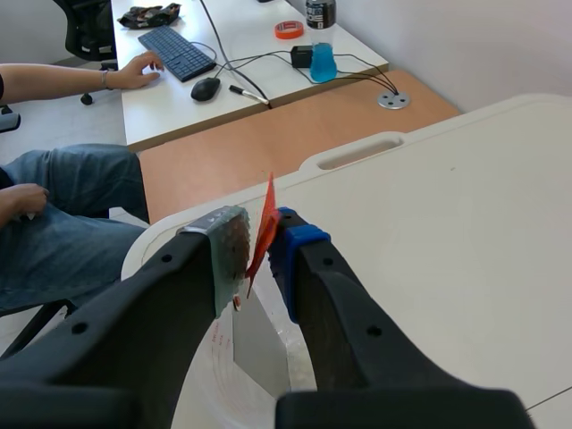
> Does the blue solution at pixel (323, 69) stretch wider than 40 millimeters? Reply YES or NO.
YES
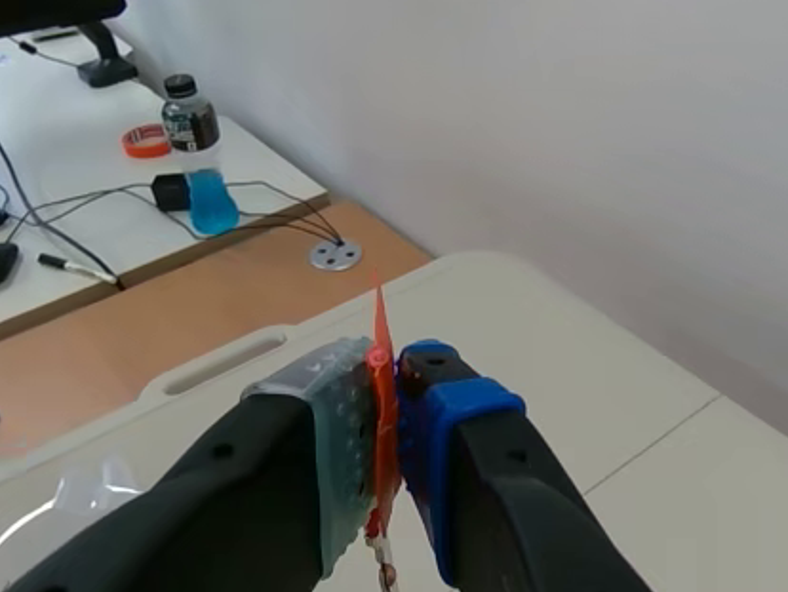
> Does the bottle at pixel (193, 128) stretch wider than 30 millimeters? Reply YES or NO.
YES
